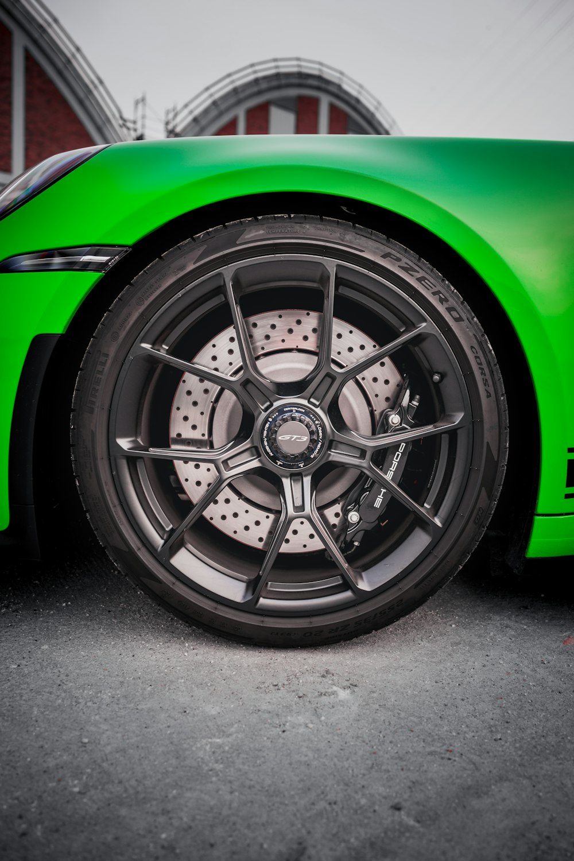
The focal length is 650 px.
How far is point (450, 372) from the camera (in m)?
0.995
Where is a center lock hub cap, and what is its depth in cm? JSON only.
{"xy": [293, 437], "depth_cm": 100.0}
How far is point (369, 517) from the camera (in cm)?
106.9
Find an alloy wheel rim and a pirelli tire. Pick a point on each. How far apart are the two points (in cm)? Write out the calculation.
Alloy wheel rim: at (246, 444), depth ~ 101.5 cm
Pirelli tire: at (340, 418), depth ~ 103.6 cm
Gap in the image plane ~ 15.4 cm
Depth gap = 103.6 - 101.5 = 2.1 cm
Total distance = sqrt(gap in the image plane**2 + depth gap**2) = sqrt(15.4**2 + 2.1**2) = 15.5 cm
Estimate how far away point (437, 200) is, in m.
0.965
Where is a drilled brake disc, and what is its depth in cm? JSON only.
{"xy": [225, 412], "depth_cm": 110.5}
